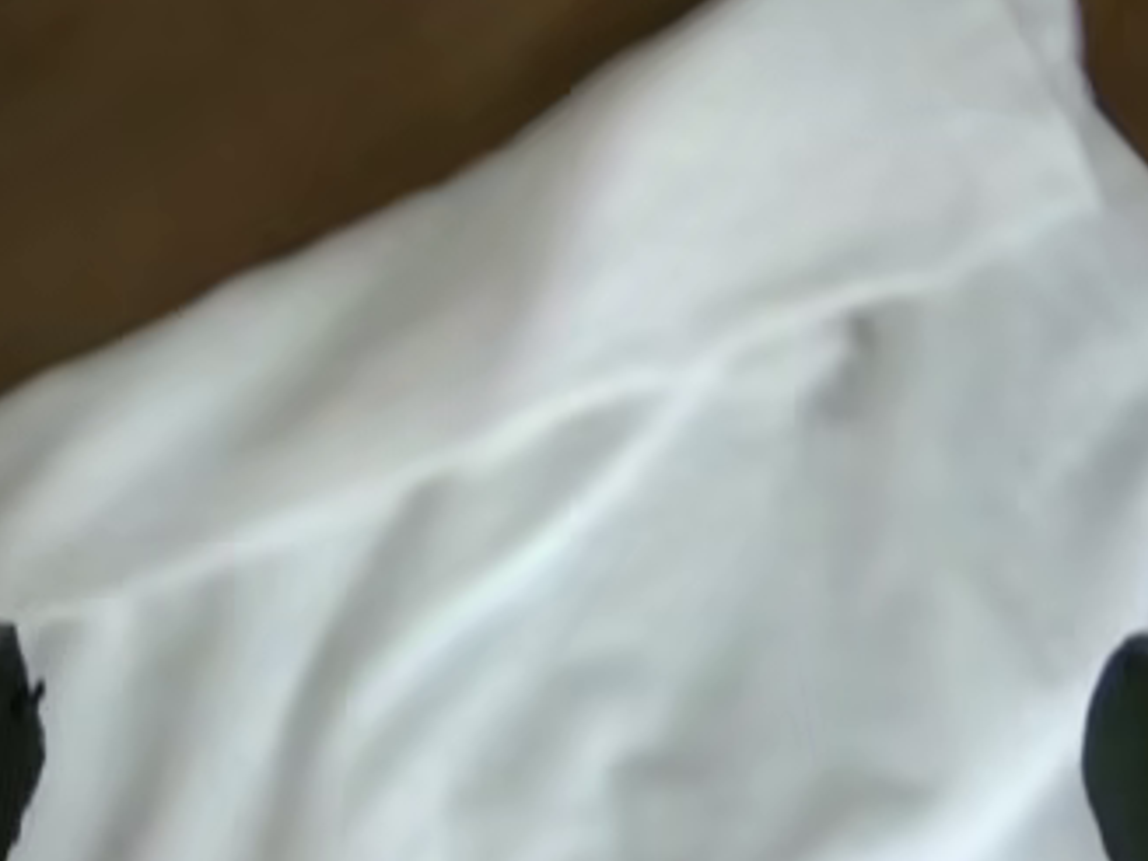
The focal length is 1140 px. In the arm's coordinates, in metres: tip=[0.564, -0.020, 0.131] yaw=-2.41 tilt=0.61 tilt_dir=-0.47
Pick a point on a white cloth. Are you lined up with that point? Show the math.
White cloth: pixel (575, 561)
Where the gripper would land if it went straight down: (728, 538)
Gap right in the picture ≈ -0.031 m
Gap up in the picture ≈ -0.006 m
Picture right, in the arm's axes = (cos(yaw), sin(yaw)) = (cos(-2.41), sin(-2.41)) = (-0.744, -0.668)
Picture up, in the arm's axes = (-sin(yaw), cos(yaw)) = (0.668, -0.744)
Move = gap right · picture right + gap up · picture up = -0.031 · (-0.744, -0.668) + (-0.006) · (0.668, -0.744) = (0.019, 0.025) m
New position = tip + move = (0.564, -0.020) + (0.019, 0.025) = (0.583, 0.005) m
Length of the move = √(0.019² + 0.025²) = 0.031 m
Lined up (within 0.02 m)? 0.031 ≥ 0.02, so no
